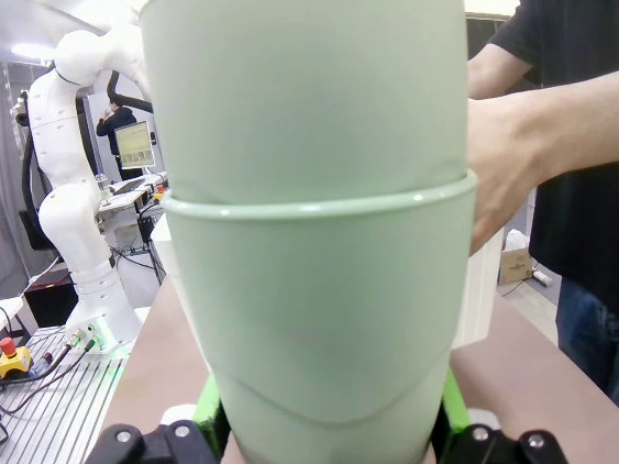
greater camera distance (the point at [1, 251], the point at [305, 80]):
the point at [1, 251]
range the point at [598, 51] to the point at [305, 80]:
53.3 centimetres
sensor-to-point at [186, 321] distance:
66.2 centimetres
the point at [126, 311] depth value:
87.2 centimetres
